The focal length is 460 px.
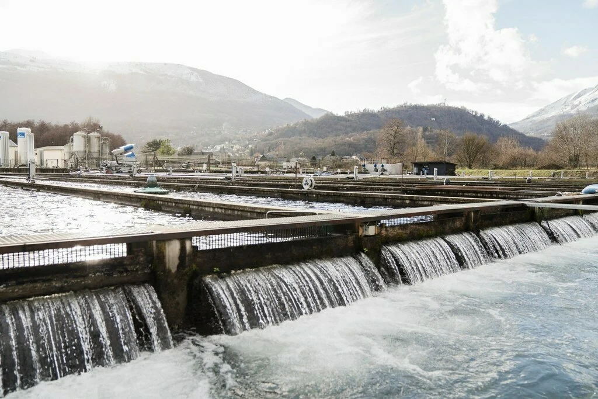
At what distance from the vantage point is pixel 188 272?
6246 millimetres

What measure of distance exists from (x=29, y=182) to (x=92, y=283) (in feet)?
80.7

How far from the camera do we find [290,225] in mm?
7414

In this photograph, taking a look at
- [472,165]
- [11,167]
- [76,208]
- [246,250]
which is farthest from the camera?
[472,165]

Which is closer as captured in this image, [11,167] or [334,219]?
[334,219]

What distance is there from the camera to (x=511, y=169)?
174 feet

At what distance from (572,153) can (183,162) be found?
5794 centimetres

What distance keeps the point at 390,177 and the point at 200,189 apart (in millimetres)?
21693

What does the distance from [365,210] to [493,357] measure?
36.0 ft

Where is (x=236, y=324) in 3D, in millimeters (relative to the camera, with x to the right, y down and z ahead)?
(-827, 1647, 6066)

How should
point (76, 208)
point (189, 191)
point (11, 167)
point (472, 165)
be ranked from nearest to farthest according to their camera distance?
point (76, 208) → point (189, 191) → point (11, 167) → point (472, 165)

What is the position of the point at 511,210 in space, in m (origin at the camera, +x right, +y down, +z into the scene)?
(6.36, 0.33, 13.75)

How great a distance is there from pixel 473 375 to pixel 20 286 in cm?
510

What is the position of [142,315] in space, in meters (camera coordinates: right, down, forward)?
(-1.88, 1.40, 5.55)

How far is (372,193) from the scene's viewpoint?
18.1 meters

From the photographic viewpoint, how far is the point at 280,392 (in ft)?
15.5

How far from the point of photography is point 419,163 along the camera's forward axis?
50.7 metres

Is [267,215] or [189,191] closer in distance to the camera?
[267,215]

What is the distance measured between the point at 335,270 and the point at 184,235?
2.72 meters

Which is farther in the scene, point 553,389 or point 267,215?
point 267,215

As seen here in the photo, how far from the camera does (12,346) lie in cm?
461

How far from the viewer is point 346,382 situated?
4918 mm

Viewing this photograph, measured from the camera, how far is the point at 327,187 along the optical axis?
24266 millimetres
